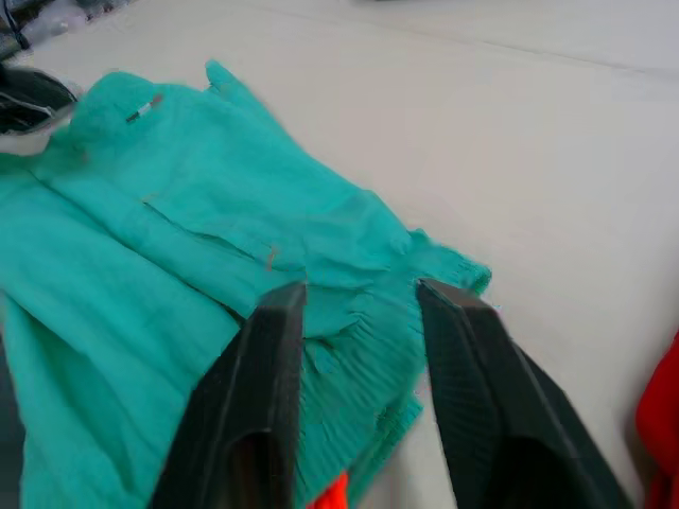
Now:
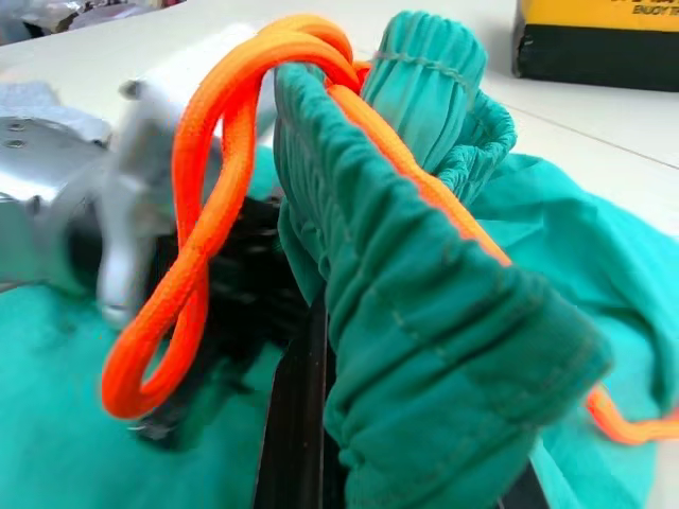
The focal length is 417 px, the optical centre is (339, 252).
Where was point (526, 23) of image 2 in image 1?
out of view
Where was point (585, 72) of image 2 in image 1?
out of view
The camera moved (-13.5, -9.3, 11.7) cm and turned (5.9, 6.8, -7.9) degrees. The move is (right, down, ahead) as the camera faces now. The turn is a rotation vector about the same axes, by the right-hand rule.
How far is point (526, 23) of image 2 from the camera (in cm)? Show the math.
In image 1: out of view, so can't triangulate
Depth: about 32.8 cm
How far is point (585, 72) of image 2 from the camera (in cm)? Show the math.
In image 1: out of view, so can't triangulate
Depth: about 33.8 cm
